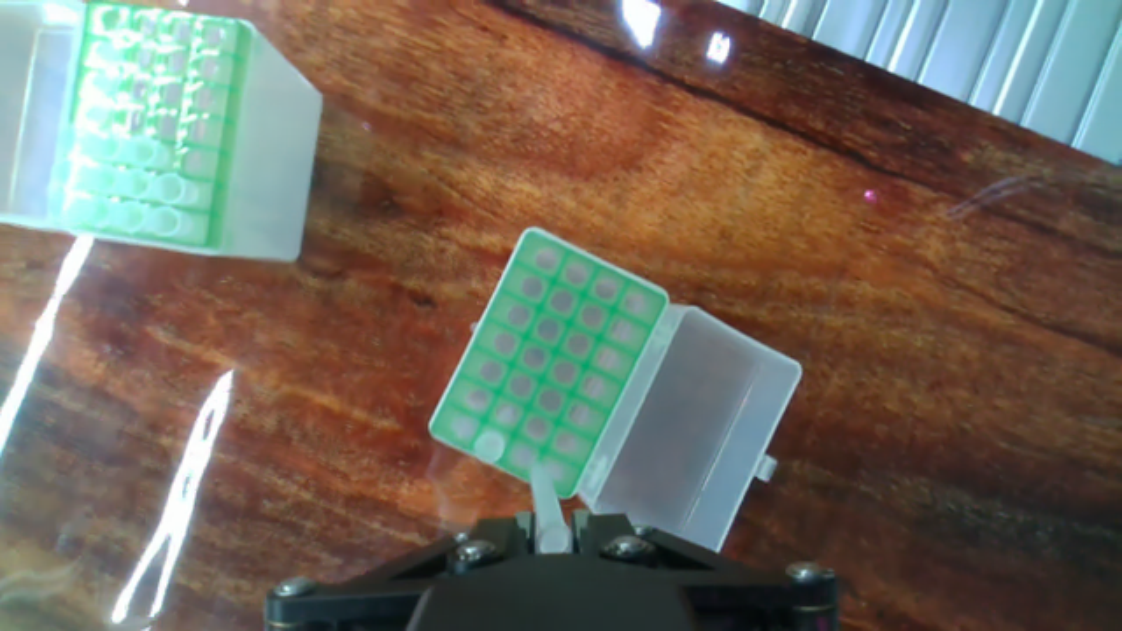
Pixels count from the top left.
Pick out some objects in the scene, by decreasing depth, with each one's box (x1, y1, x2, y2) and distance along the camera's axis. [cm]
- green pipette tip box: [431, 230, 668, 498], 42.0 cm
- green pipette tip box: [0, 0, 323, 259], 41.3 cm

